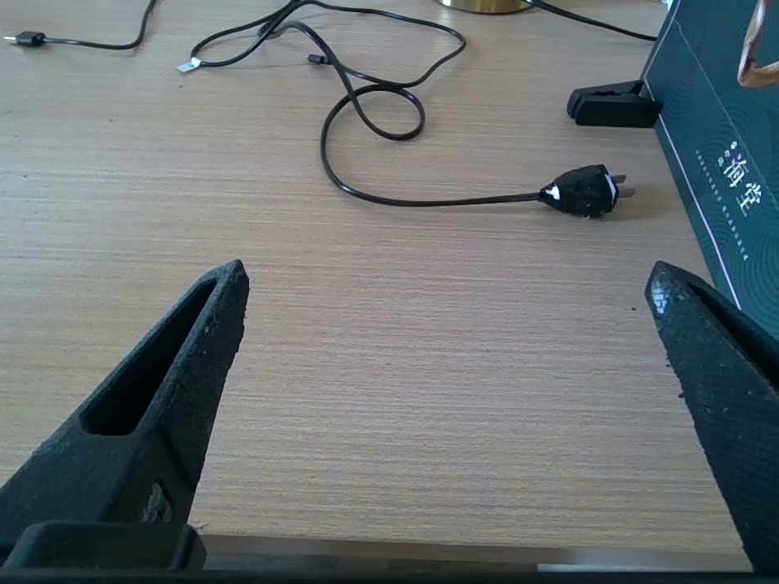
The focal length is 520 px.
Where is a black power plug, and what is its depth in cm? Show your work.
Pixel: (583, 193)
Opposite edges: (580, 168), (591, 217)
Apparent size = sqrt((591 - 580)^2 + (217 - 168)^2) = 50 px
True size: about 3.2 cm
Depth = focal length * true size / apparent size = 520 * 3.2 / 50 = 33.3 cm
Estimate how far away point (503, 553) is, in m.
0.227
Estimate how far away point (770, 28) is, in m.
0.266
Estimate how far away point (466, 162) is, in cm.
36.5
